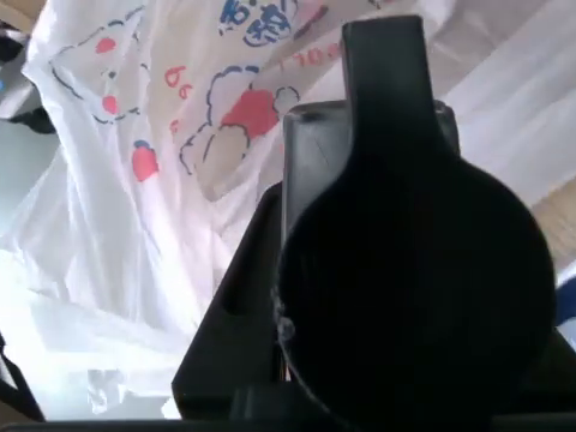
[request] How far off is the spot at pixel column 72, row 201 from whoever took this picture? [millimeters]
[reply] 211 mm
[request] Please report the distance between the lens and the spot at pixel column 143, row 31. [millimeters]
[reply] 231 mm
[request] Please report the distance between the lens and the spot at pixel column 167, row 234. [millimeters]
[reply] 252 mm
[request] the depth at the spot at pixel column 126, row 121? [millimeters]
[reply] 255 mm
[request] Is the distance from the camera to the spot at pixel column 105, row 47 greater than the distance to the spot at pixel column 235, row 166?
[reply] No
